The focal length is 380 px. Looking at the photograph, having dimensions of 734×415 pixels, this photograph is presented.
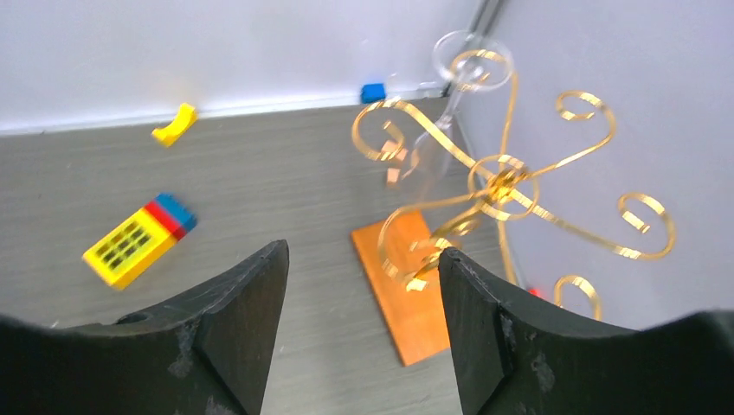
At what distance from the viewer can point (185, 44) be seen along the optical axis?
1.824 feet

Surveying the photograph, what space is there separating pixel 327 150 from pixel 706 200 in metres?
0.516

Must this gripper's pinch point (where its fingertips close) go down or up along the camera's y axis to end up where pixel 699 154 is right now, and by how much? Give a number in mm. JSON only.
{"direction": "up", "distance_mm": 68}

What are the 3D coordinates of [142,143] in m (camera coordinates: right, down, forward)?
(-0.385, -0.112, 0.631)

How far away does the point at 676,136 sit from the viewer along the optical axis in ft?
1.194

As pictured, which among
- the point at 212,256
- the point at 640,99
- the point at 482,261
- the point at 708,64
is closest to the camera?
the point at 708,64

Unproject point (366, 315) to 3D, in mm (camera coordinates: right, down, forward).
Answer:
(-4, 158, 556)

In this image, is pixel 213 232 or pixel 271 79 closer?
pixel 213 232

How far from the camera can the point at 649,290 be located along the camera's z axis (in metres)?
0.416

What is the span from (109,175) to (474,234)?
0.608 meters

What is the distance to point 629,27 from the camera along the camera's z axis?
1.288 ft

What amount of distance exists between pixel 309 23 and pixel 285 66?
3.59 inches

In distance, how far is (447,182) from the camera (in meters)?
0.671

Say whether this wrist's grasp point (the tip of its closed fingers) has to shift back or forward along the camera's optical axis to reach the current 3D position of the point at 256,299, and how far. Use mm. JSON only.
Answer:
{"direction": "back", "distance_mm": 41}

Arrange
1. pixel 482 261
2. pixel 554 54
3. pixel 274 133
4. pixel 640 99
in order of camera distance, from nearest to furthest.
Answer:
pixel 640 99, pixel 554 54, pixel 482 261, pixel 274 133

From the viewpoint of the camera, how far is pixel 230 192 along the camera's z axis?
0.613m

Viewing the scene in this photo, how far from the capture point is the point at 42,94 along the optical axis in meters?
0.575

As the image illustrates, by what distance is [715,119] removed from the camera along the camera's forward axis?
0.330 meters

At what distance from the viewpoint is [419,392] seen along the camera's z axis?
52.0 centimetres

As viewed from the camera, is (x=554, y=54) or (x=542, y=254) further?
(x=542, y=254)

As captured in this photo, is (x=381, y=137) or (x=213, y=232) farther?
(x=381, y=137)

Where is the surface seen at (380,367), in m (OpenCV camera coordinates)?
(0.016, 0.224, 0.529)

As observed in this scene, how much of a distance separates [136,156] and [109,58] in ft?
0.502

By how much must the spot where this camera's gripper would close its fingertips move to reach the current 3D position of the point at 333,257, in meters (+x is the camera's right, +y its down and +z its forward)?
(-0.053, 0.059, 0.438)

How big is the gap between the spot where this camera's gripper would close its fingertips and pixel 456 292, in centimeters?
4.5

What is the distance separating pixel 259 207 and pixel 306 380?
27.3cm

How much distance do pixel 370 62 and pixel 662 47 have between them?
17.01 inches
